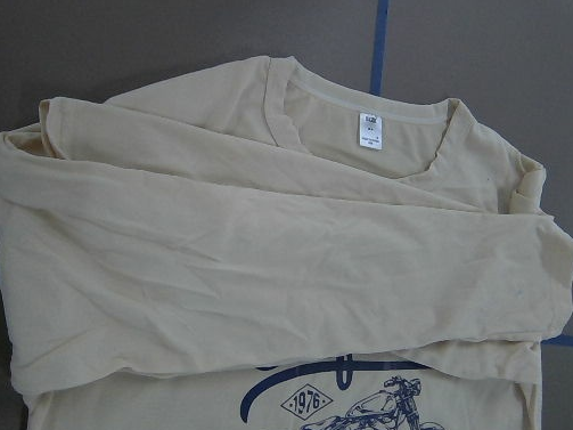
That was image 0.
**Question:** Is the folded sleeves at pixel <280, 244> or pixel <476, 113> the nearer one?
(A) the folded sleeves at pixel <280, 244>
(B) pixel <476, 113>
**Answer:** A

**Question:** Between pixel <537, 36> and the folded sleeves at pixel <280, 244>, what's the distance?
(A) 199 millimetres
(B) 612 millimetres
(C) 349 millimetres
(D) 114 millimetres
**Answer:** C

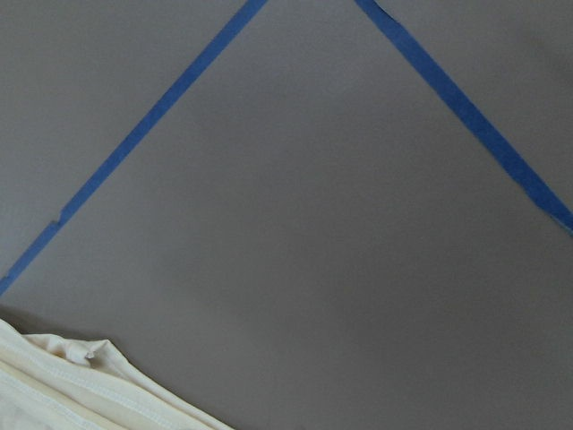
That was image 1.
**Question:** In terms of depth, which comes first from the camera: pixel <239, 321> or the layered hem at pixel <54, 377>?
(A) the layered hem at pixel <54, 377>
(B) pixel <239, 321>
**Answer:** B

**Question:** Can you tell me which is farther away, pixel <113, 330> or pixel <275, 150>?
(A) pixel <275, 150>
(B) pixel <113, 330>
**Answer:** B

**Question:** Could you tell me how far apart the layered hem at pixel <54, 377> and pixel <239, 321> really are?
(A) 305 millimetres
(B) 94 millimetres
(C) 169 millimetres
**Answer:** C

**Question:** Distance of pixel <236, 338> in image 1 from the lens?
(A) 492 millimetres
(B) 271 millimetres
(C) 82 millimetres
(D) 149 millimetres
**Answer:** B

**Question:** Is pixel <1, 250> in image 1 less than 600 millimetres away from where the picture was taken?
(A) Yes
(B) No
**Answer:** A

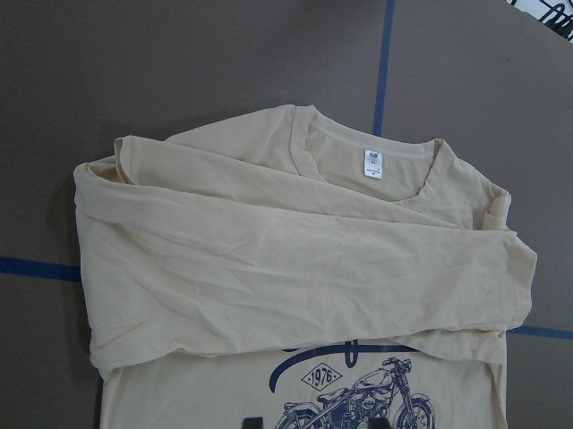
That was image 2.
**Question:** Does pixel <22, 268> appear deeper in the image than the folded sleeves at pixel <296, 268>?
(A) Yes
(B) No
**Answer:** B

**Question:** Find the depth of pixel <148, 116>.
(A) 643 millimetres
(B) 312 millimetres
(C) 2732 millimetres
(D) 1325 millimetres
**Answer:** B

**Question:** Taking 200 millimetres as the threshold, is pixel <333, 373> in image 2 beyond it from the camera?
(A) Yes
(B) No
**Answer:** A

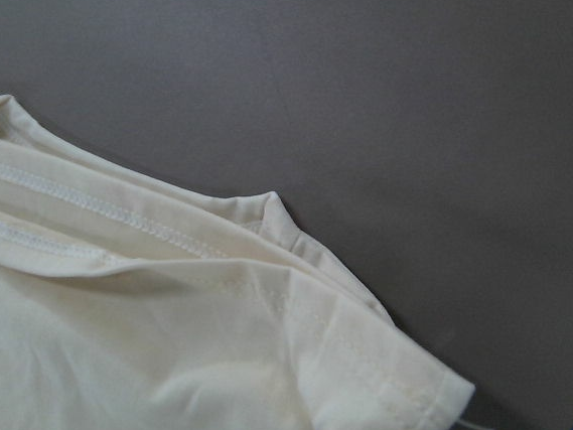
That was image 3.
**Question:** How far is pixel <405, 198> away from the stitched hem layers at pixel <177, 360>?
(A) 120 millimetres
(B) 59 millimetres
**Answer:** A

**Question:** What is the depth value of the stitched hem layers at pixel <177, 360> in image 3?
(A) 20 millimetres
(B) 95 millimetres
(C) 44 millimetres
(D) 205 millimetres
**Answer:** D

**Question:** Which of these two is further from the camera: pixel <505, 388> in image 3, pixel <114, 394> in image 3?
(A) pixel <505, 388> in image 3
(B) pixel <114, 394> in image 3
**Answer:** B

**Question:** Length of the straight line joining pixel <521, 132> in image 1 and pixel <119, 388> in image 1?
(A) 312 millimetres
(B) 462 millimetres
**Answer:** A

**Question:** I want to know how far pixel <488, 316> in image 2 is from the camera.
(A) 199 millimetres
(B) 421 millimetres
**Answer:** B

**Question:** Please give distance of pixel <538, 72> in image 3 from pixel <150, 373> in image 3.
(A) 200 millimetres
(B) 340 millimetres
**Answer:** A

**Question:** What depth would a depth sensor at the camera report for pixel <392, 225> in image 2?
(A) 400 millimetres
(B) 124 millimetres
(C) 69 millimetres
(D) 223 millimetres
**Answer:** A

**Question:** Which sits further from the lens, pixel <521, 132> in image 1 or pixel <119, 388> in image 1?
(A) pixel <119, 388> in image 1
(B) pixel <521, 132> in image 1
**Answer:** A

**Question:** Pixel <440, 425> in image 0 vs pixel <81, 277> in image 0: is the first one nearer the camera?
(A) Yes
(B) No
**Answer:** B

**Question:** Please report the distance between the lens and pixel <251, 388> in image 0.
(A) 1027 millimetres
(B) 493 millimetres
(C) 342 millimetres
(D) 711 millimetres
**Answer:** C

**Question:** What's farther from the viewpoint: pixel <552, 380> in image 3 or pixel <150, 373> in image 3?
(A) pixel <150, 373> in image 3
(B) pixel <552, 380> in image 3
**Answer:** A

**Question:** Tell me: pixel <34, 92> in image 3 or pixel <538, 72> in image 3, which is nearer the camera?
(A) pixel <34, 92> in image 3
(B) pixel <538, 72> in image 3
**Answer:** B

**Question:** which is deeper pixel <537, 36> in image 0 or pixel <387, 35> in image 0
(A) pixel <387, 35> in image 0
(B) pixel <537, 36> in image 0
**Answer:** B

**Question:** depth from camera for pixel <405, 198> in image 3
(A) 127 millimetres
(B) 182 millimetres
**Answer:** B

